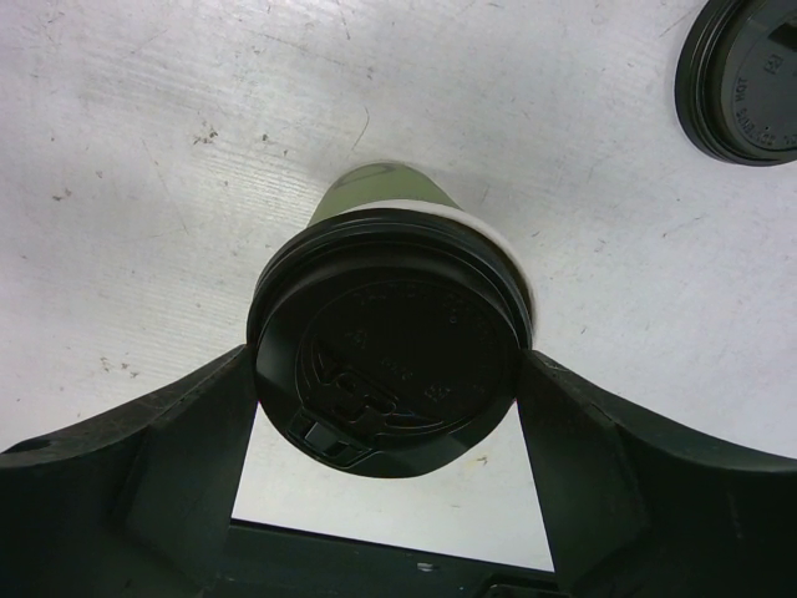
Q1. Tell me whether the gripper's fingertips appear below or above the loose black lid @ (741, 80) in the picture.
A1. Below.

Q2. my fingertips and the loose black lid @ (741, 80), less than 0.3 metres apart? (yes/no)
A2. Yes.

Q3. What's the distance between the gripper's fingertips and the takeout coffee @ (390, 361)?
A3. Roughly 1.1 centimetres.

